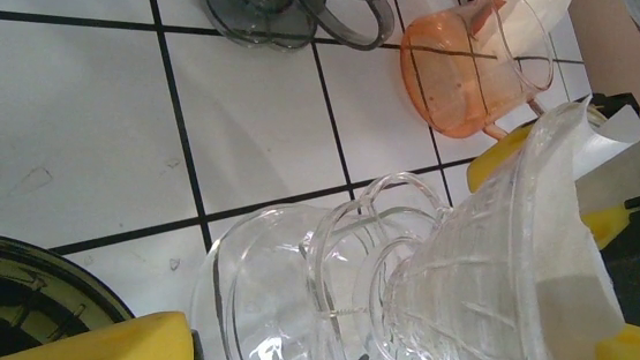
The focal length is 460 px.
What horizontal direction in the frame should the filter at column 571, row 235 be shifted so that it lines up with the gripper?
left

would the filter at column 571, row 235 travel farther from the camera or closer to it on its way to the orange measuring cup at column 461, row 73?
farther

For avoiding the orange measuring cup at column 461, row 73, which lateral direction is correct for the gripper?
left

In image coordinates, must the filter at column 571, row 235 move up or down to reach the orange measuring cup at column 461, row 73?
up

